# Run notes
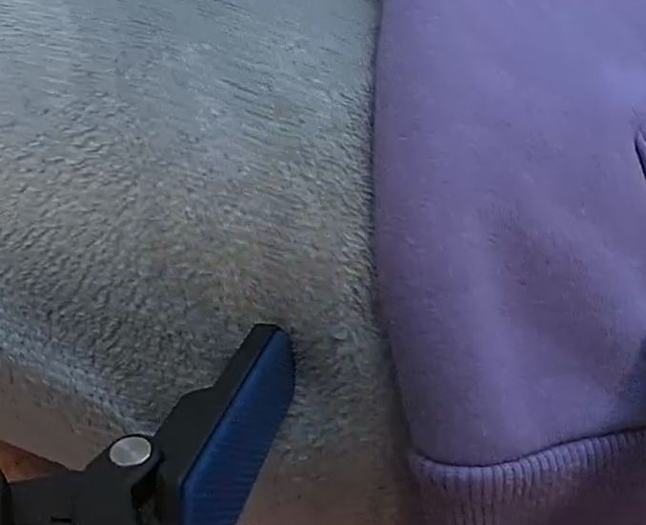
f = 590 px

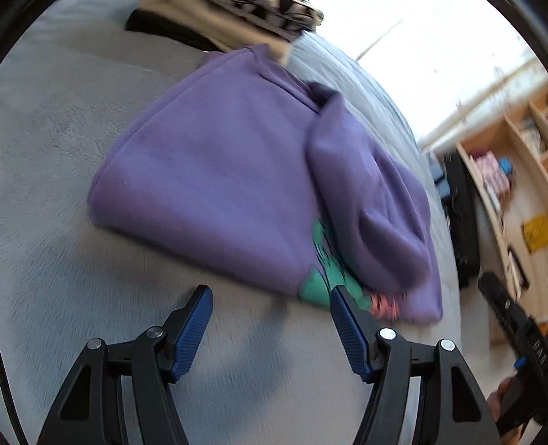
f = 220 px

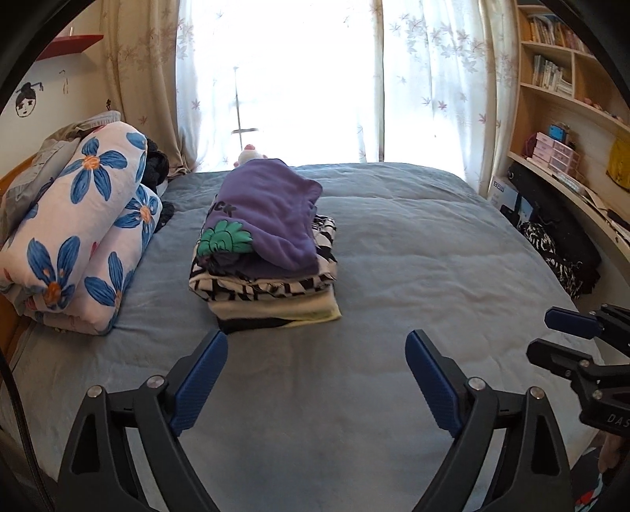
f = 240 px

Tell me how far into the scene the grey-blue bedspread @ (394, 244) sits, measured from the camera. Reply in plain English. The distance between the camera and the grey-blue bedspread @ (394, 244) comes out to 68.3 cm.
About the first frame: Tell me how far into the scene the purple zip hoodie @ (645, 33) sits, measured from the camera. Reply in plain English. The purple zip hoodie @ (645, 33) appears at a camera distance of 14.1 cm.
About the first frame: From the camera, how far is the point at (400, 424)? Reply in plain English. The estimated depth of the point at (400, 424) from the camera is 12.7 cm.
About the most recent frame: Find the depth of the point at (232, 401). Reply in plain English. Measured from the camera, the point at (232, 401) is 35.5 cm away.
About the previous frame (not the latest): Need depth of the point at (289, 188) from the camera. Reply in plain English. From where the picture was taken, the point at (289, 188) is about 17.1 cm away.
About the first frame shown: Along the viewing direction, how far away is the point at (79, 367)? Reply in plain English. Judging by eye, the point at (79, 367) is 12.7 cm from the camera.
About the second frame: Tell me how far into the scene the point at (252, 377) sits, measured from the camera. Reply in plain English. The scene depth at the point at (252, 377) is 10.3 cm.
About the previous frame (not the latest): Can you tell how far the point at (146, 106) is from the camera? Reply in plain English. The camera sees the point at (146, 106) at a depth of 13.9 cm.
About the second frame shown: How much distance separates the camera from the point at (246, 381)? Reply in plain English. The point at (246, 381) sits 10.0 cm from the camera.
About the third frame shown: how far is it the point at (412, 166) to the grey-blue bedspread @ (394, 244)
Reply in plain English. In the real scene, the point at (412, 166) and the grey-blue bedspread @ (394, 244) are separated by 76.5 cm, point to point.
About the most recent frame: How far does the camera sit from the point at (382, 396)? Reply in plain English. The point at (382, 396) sits 35.9 cm from the camera.
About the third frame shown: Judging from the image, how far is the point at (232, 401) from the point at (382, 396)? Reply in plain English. Going straight from the point at (232, 401) to the point at (382, 396) covers 25.8 cm.
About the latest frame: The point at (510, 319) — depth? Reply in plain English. Measured from the camera, the point at (510, 319) is 45.5 cm away.
